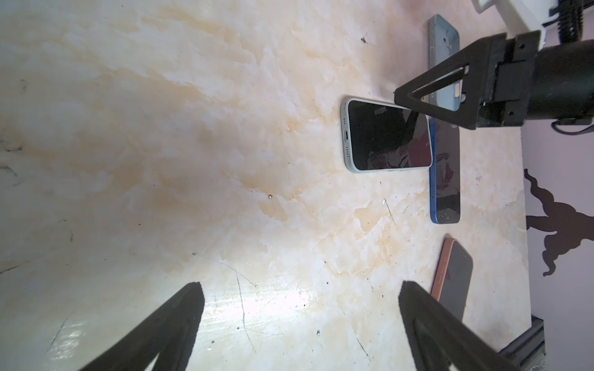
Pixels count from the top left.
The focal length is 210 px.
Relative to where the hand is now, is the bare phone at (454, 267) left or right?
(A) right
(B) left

(A)

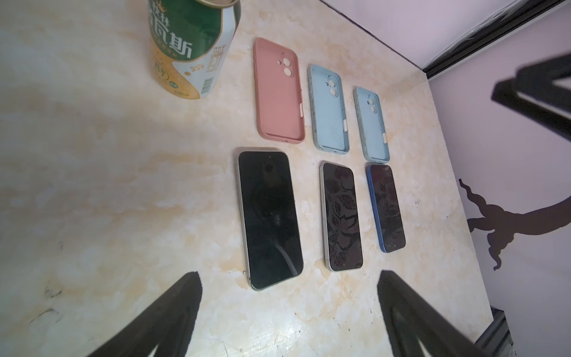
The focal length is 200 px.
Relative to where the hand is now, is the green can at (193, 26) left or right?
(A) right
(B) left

(B)

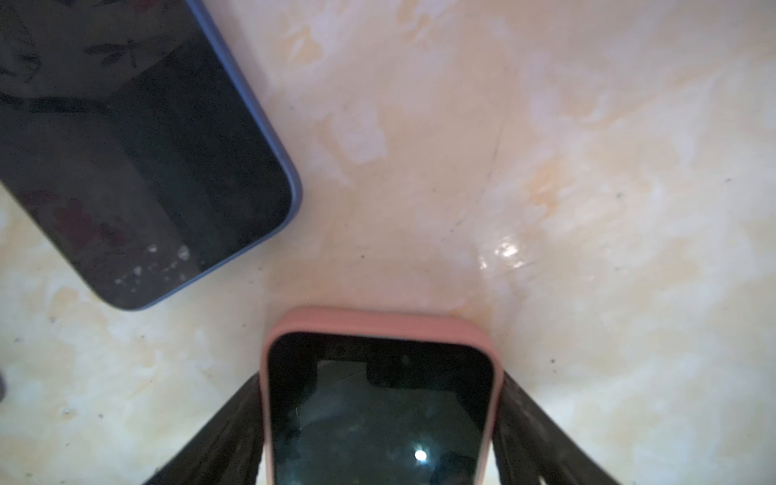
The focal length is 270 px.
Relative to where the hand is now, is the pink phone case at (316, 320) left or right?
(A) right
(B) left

(B)

